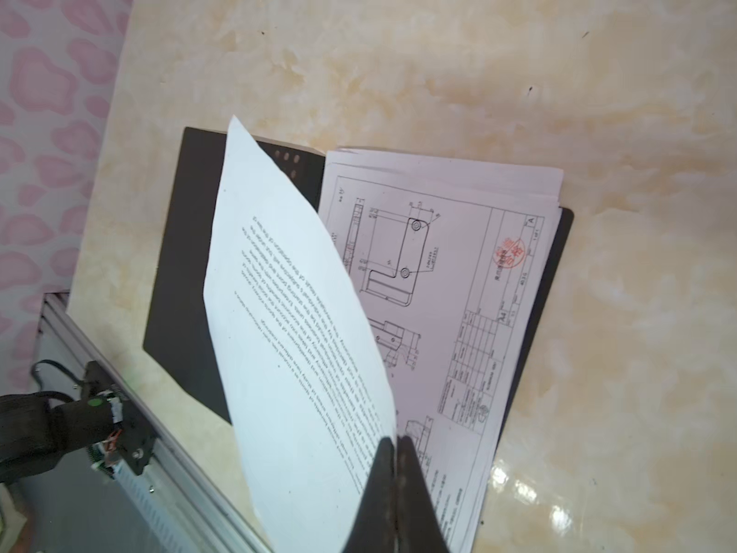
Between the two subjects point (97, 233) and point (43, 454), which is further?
point (97, 233)

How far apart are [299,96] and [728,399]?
0.427 meters

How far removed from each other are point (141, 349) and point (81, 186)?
14.23 inches

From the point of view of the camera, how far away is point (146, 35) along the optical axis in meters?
0.503

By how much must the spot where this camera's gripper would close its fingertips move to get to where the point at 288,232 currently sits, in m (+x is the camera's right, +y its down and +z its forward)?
(-0.044, -0.070, 0.055)

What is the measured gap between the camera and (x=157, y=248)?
0.474 metres

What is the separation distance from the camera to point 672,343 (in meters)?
0.183

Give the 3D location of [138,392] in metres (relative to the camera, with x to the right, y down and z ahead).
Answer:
(-0.338, 0.161, 0.493)

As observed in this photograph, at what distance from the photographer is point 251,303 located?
0.181 metres

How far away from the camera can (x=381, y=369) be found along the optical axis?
0.111 meters

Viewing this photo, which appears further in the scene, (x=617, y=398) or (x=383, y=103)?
(x=383, y=103)

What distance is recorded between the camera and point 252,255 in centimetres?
17.4

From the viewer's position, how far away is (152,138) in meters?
0.488

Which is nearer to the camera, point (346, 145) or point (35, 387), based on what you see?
point (346, 145)

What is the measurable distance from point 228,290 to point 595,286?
0.244 meters

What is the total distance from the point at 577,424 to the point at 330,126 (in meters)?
0.329

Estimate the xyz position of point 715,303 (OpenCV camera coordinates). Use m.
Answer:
(0.215, 0.015, 0.173)

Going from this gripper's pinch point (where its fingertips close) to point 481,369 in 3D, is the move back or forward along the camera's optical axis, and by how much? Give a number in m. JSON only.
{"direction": "forward", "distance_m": 0.143}

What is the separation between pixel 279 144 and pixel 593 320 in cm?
34.4

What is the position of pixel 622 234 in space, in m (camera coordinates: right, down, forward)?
(0.175, -0.027, 0.197)

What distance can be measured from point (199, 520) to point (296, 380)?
1.282 feet

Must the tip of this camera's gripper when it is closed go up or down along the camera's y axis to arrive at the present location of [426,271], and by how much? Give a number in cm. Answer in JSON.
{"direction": "up", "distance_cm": 5.5}

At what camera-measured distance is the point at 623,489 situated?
19.4cm

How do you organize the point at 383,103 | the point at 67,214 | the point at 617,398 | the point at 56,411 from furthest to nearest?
the point at 67,214 → the point at 56,411 → the point at 383,103 → the point at 617,398

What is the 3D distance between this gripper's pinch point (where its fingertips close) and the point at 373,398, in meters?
0.023

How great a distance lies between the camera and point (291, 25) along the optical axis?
1.165 feet

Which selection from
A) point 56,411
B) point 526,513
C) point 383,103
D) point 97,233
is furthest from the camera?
point 97,233
